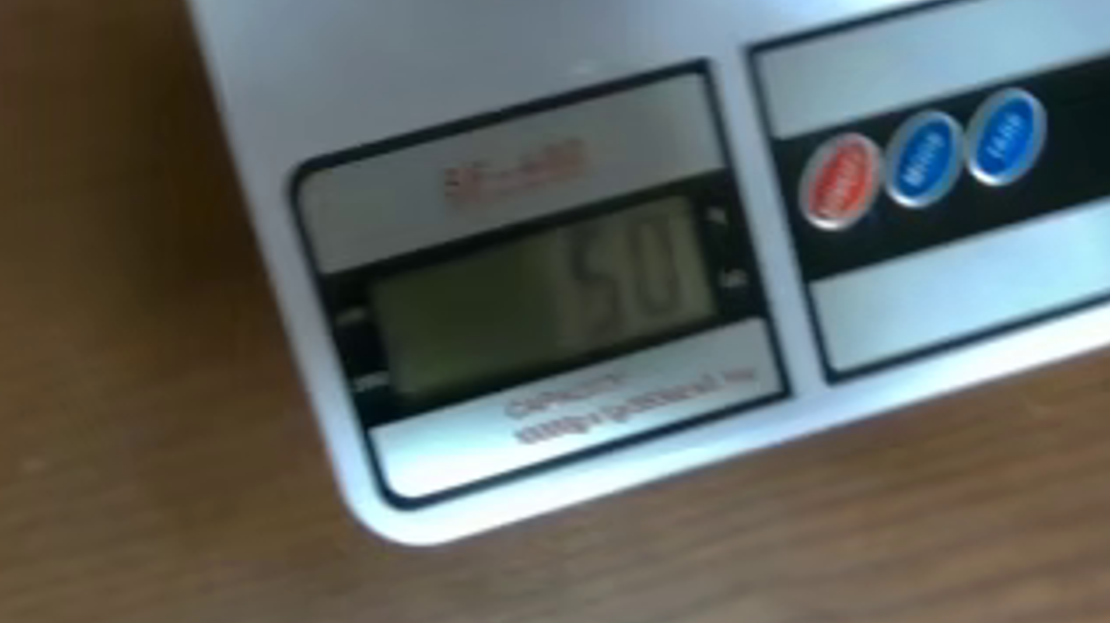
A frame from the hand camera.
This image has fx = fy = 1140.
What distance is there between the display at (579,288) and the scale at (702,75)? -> 38 mm
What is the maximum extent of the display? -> 51 mm
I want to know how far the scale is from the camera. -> 178 mm
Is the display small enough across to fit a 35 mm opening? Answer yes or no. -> yes
